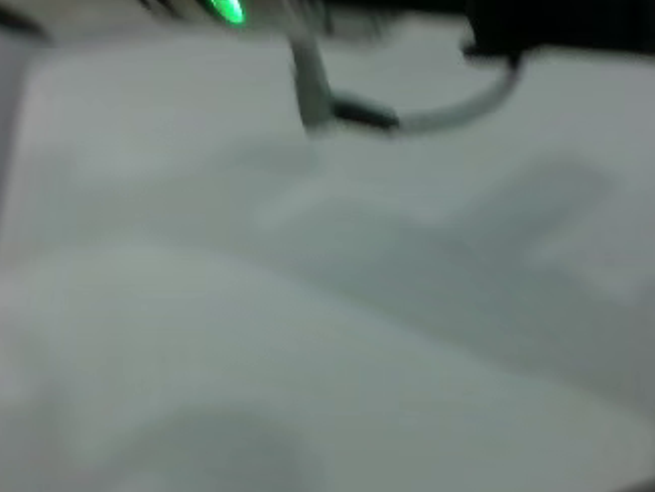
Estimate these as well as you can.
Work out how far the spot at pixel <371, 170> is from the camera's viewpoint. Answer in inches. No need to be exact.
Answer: The depth is 24 in.
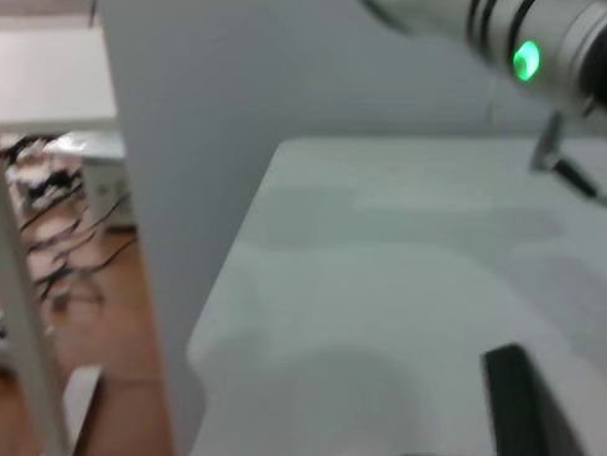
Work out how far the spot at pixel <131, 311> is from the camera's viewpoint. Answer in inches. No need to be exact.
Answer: The depth is 66 in.
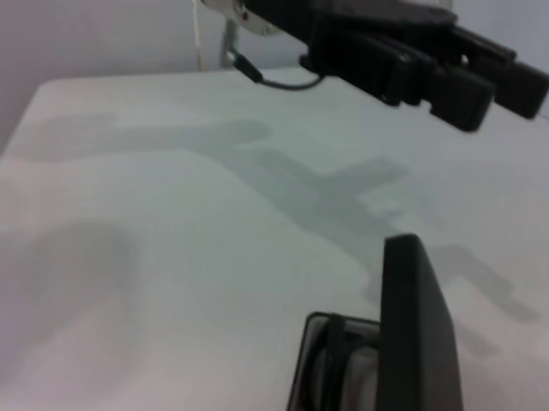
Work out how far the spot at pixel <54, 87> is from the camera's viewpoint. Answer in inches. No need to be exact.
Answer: The depth is 27 in.
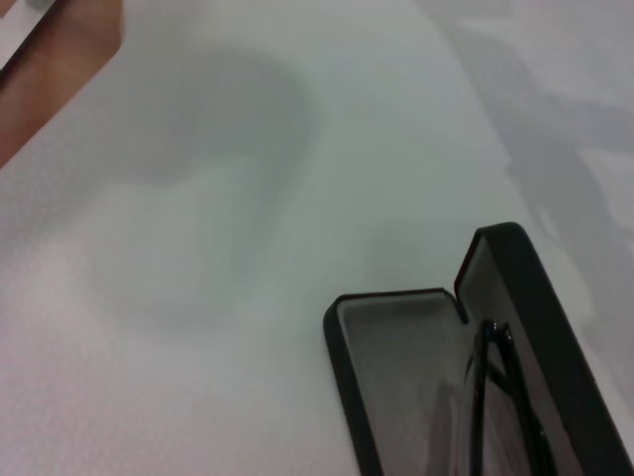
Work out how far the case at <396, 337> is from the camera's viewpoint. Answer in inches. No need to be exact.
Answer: The depth is 11 in.
